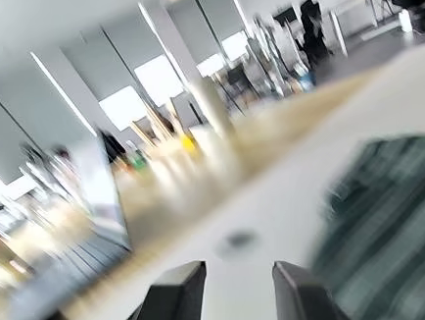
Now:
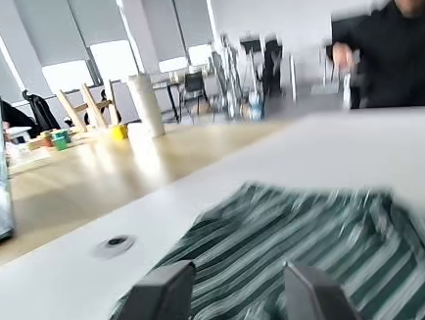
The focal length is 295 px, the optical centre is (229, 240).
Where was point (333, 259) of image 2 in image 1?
out of view
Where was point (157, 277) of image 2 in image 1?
on the gripper
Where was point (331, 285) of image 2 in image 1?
on the gripper
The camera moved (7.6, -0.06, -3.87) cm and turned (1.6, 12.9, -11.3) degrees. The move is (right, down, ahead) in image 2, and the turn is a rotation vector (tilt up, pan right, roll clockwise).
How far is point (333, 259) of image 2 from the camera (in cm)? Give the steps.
Same point in image 1: out of view, so can't triangulate
Depth: about 26.7 cm
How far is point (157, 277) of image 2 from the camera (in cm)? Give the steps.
Same point in image 1: it moves with the camera, so can't triangulate
Depth: about 8.2 cm
